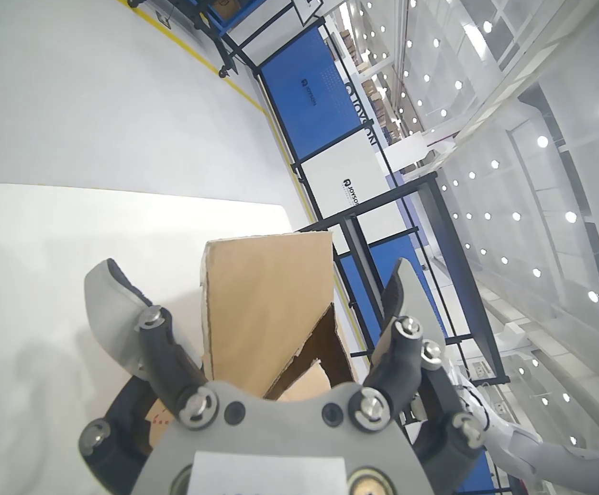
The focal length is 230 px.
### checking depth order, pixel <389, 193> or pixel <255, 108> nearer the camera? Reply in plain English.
From the camera's viewpoint, the closer of pixel <389, 193> and pixel <255, 108> is pixel <389, 193>.

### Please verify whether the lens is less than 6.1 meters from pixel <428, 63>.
yes

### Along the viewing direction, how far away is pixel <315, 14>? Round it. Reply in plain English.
The camera is separated from pixel <315, 14> by 2.6 meters.

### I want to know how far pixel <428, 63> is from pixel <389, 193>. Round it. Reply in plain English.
Pixel <389, 193> lies at a distance from pixel <428, 63> of about 5.2 meters.

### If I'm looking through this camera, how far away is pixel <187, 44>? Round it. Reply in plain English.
The camera is separated from pixel <187, 44> by 1.8 meters.

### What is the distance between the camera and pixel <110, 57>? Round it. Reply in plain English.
Looking through the camera, pixel <110, 57> is about 1.1 meters away.

